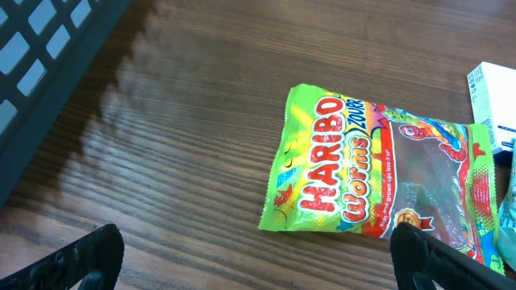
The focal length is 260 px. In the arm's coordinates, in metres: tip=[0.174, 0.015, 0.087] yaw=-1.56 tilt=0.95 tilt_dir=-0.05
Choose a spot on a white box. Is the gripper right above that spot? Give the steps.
White box: at (492, 79)
Spot straight below the gripper: (245, 260)
Gap right in the picture ≈ 0.239 m
Gap up in the picture ≈ 0.166 m
Picture right, in the arm's axes = (cos(yaw), sin(yaw)) = (cos(-1.56), sin(-1.56)) = (0.011, -1.000)
Picture up, in the arm's axes = (-sin(yaw), cos(yaw)) = (1.000, 0.011)
Move = gap right × picture right + gap up × picture up = 0.239 × (0.011, -1.000) + 0.166 × (1.000, 0.011) = (0.169, -0.237) m
Target = tip + move = (0.174, 0.015) + (0.169, -0.237) = (0.343, -0.222) m
Length of the move = √(0.169² + (-0.237)²) = 0.291 m
Lined up (within 0.02 m)? 0.291 ≥ 0.02, so no
